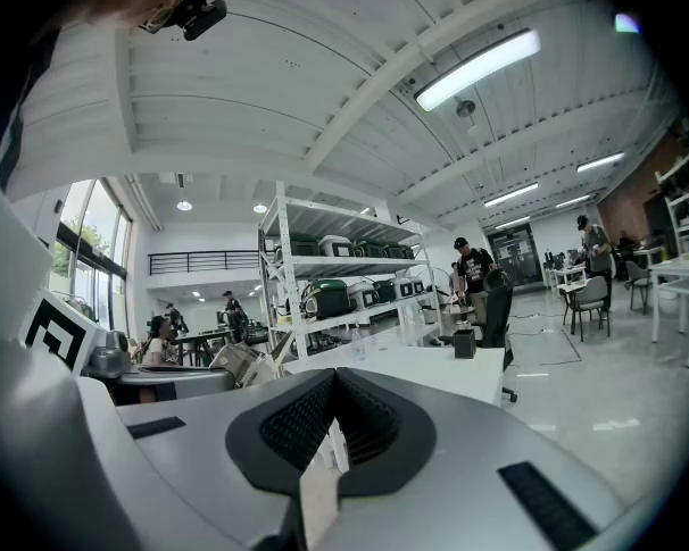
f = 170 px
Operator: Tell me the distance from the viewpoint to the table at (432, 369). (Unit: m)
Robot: ~0.649 metres
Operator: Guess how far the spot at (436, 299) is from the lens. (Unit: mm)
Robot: ~2080 millimetres
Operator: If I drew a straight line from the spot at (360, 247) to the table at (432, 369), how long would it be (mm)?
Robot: ~1108 millimetres
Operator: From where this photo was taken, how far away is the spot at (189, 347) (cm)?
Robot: ~158.1 centimetres
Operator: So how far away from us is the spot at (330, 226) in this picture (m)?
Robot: ~1.563 metres
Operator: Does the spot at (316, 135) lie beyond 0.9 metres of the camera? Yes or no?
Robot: Yes
